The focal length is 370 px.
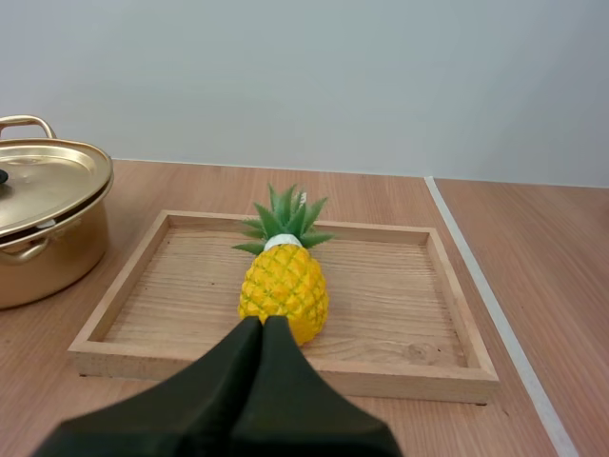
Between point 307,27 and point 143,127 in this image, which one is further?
point 143,127

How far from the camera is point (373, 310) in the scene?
27.9 cm

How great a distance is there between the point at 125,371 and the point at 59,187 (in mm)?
154

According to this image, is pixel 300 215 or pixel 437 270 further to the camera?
pixel 437 270

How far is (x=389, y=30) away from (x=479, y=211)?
220mm

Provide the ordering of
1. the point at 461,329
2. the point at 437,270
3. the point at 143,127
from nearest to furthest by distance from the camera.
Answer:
the point at 461,329
the point at 437,270
the point at 143,127

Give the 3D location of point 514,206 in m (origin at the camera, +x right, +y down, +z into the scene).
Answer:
(0.245, -0.031, 0.433)

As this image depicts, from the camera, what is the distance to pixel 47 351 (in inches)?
9.64

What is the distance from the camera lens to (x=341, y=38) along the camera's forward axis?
1.277ft

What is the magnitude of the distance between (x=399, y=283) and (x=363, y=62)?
250 mm

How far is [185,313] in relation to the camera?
10.53 inches

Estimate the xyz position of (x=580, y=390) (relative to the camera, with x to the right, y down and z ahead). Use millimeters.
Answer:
(181, 105, 242)

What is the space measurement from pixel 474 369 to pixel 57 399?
253mm

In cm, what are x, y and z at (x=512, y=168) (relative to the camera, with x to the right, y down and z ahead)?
(26.5, -8.3, 47.2)

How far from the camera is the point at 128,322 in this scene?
25.8 cm

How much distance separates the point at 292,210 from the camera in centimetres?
28.5

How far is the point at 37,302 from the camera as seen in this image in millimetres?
279

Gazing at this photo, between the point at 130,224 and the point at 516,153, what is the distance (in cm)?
45.8

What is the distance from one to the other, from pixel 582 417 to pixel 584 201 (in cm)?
32.4

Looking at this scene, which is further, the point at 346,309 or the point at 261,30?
the point at 261,30

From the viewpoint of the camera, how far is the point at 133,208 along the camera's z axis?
39.2 centimetres

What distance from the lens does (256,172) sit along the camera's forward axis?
18.50 inches

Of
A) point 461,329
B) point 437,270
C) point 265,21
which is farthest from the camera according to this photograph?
point 265,21
